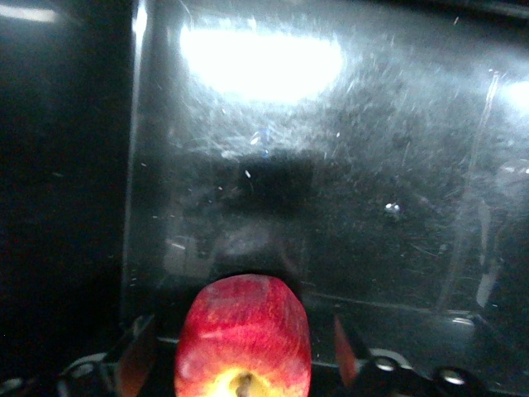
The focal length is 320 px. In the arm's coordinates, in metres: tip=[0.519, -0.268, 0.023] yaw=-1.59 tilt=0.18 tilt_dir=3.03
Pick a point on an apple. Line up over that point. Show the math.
Apple: at (243, 339)
Where the gripper would land: (246, 323)
Gap right in the picture: about 0.001 m
Gap up in the picture: about 0.010 m, ignoring height (the point only appears below the landing spot because of the viewpoint)
Picture right, in the arm's axes = (cos(yaw), sin(yaw)) = (cos(-1.59), sin(-1.59)) = (-0.019, -1.000)
Picture up, in the arm's axes = (-sin(yaw), cos(yaw)) = (1.000, -0.019)
Move = gap right * picture right + gap up * picture up = 0.001 * (-0.019, -1.000) + 0.010 * (1.000, -0.019) = (0.010, -0.001) m
Goal = tip + move = (0.519, -0.268) + (0.010, -0.001) = (0.529, -0.269) m
Length of the move = sqrt(0.010^2 + (-0.001)^2) = 0.010 m
Lined up to begin with (within 0.02 m)? 0.010 < 0.02, so yes
